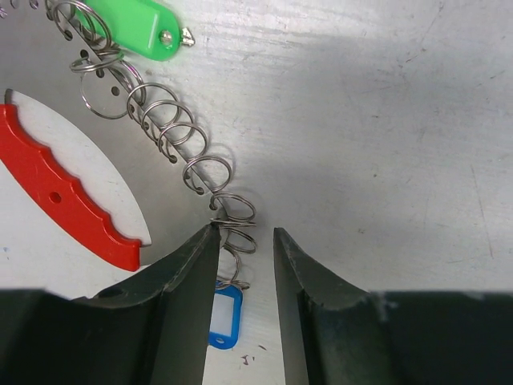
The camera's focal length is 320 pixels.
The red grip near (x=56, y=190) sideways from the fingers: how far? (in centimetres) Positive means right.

-10.3

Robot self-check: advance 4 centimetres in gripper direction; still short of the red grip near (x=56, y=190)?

No

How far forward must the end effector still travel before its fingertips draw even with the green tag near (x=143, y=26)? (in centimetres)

5.6

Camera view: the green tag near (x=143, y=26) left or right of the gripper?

left

